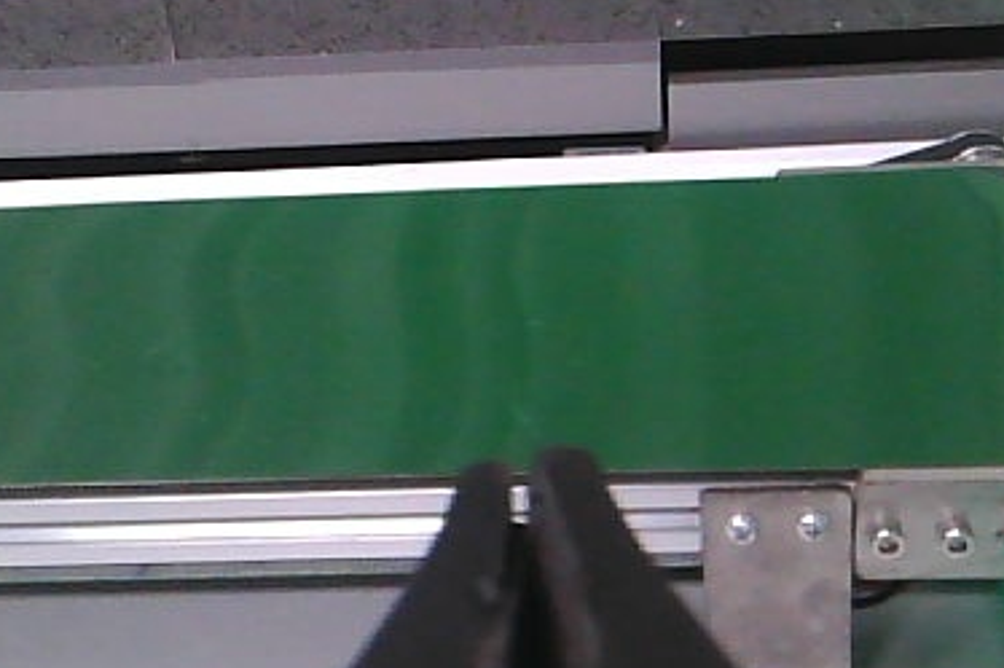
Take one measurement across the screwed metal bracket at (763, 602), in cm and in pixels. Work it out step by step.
Real size ~ 3.3 cm
Endpoints: (707, 602), (852, 602)
Size in pixels = 852 - 707 = 145 px
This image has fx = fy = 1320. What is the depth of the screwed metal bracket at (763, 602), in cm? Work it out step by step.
Depth = focal length * real size / size in pixels = 1320 * 3.3 / 145 = 30.0 cm
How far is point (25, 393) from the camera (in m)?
0.348
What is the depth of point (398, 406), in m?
0.330
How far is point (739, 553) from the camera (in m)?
0.301
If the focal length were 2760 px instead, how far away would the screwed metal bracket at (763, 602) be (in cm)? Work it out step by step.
Depth = focal length * real size / size in pixels = 2760 * 3.3 / 145 = 62.8 cm
